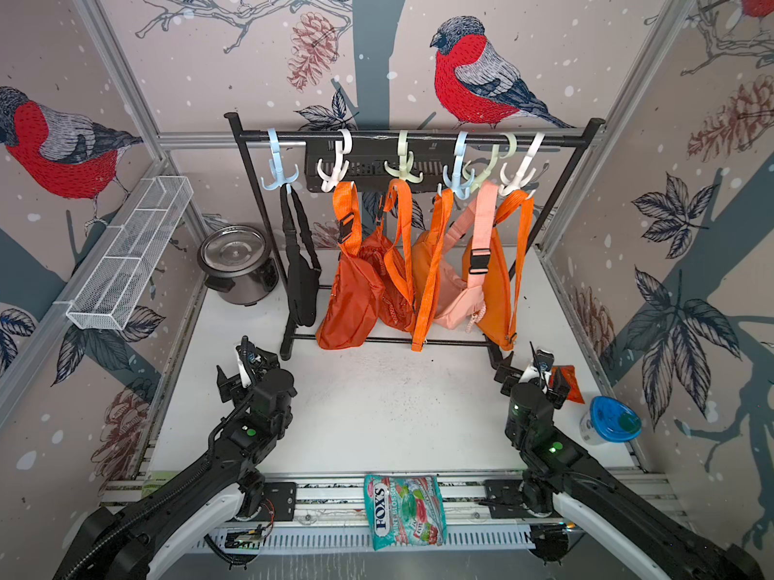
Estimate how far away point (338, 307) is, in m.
0.880
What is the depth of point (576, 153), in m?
0.632
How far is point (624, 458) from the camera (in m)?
0.815
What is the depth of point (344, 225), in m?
0.728
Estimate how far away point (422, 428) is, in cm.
84.7
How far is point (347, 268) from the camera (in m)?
0.816
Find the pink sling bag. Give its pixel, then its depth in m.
(462, 306), 0.859 m
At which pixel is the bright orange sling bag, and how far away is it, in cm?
(498, 315), 89.9 cm
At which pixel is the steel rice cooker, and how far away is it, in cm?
(240, 254), 102.2 cm
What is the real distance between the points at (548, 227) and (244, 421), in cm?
112.9
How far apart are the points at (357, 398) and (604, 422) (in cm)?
55.3
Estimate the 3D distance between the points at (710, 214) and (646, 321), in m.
0.276
